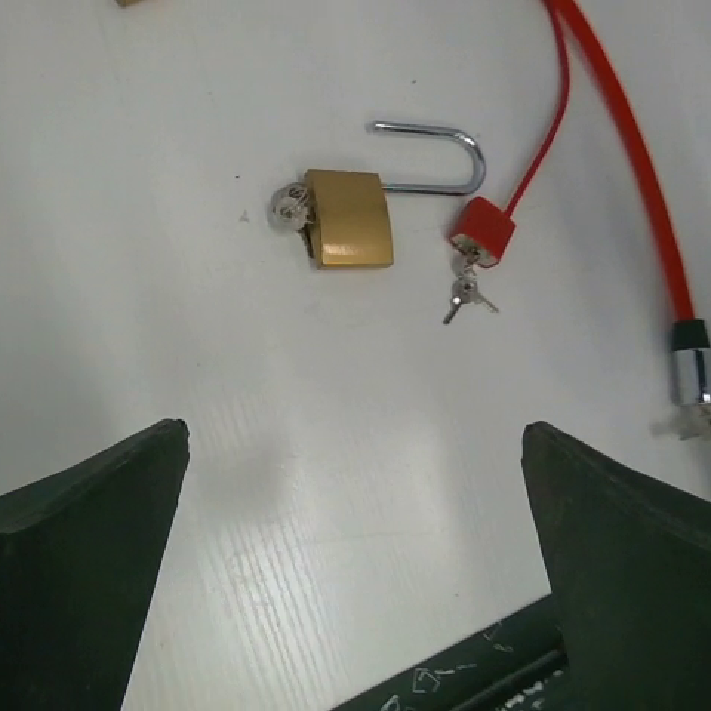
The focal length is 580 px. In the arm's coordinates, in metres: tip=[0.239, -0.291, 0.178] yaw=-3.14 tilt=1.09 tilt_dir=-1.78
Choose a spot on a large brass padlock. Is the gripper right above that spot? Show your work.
Large brass padlock: at (338, 208)
Where the gripper would land: (239, 449)
Gap right in the picture ≈ 0.046 m
Gap up in the picture ≈ 0.133 m
Picture right, in the arm's axes = (cos(yaw), sin(yaw)) = (cos(-3.14), sin(-3.14)) = (-1.000, -0.002)
Picture up, in the arm's axes = (-sin(yaw), cos(yaw)) = (0.002, -1.000)
Move = gap right * picture right + gap up * picture up = 0.046 * (-1.000, -0.002) + 0.133 * (0.002, -1.000) = (-0.046, -0.133) m
New position = tip + move = (0.239, -0.291) + (-0.046, -0.133) = (0.193, -0.424) m
Length of the move = sqrt((-0.046)^2 + (-0.133)^2) = 0.141 m
Lined up (within 0.02 m)? 0.141 >= 0.02, so no
